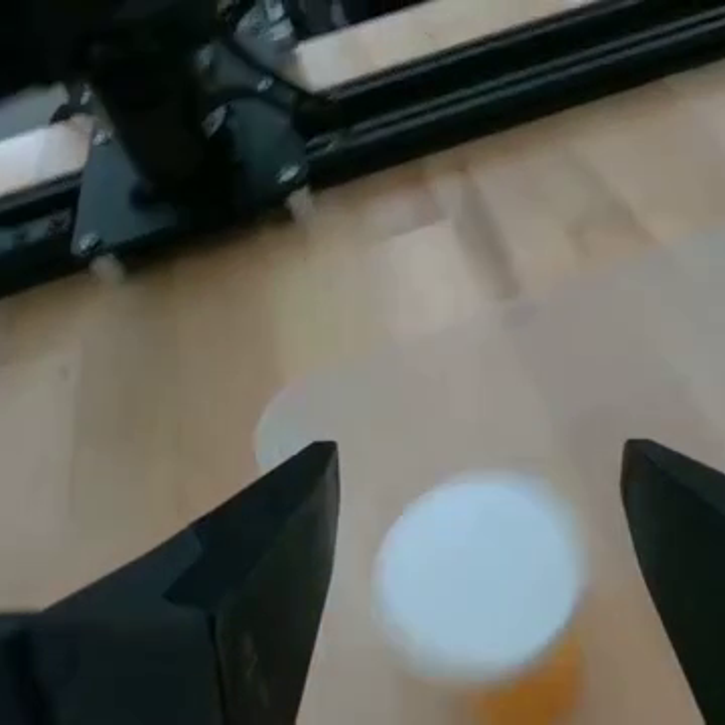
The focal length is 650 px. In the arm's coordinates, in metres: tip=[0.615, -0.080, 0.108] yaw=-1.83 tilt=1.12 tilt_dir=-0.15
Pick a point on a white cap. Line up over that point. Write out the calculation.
White cap: pixel (476, 568)
Spot straight below the gripper: (514, 551)
Offset right in the image ≈ -0.008 m
Offset up in the image ≈ -0.002 m
Image right, in the arm's axes = (cos(yaw), sin(yaw)) = (cos(-1.83), sin(-1.83)) = (-0.256, -0.967)
Image up, in the arm's axes = (-sin(yaw), cos(yaw)) = (0.967, -0.256)
Move = offset right × image right + offset up × image up = -0.008 × (-0.256, -0.967) + (-0.002) × (0.967, -0.256) = (0.000, 0.008) m
Goal = tip + move = (0.615, -0.080) + (0.000, 0.008) = (0.615, -0.072) m
Length of the move = √(0.000² + 0.008²) = 0.008 m
Lined up to begin with (within 0.02 m)? 0.008 < 0.02, so yes
